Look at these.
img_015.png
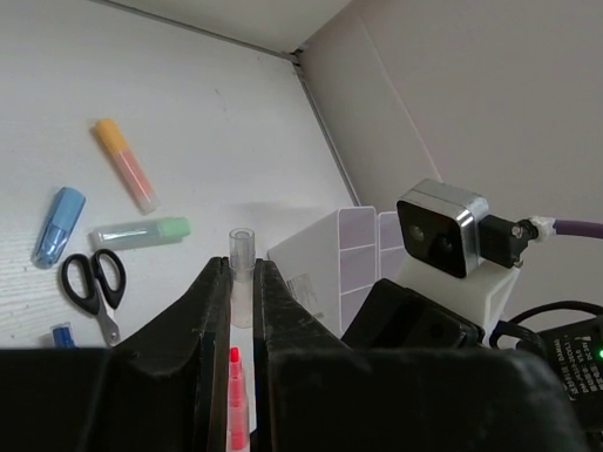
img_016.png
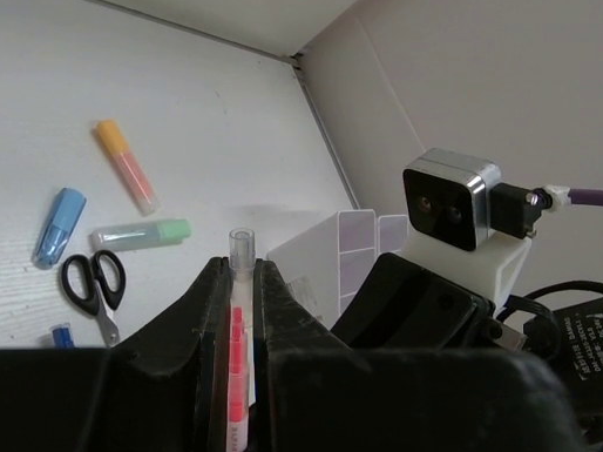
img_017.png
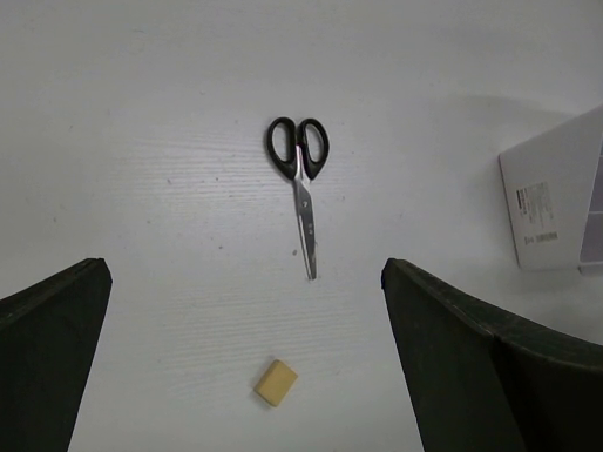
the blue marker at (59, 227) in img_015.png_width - 0.027 m
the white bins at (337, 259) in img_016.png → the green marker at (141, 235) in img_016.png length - 0.235 m
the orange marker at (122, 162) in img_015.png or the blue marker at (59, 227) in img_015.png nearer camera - the blue marker
